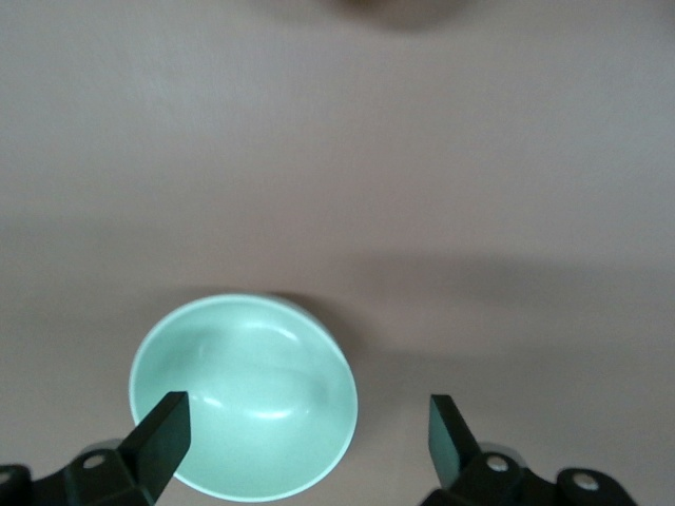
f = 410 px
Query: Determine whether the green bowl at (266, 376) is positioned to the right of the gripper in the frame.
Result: No
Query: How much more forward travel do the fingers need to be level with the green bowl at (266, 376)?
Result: Approximately 121 millimetres
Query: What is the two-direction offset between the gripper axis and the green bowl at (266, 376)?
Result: 40 millimetres left; 41 millimetres down
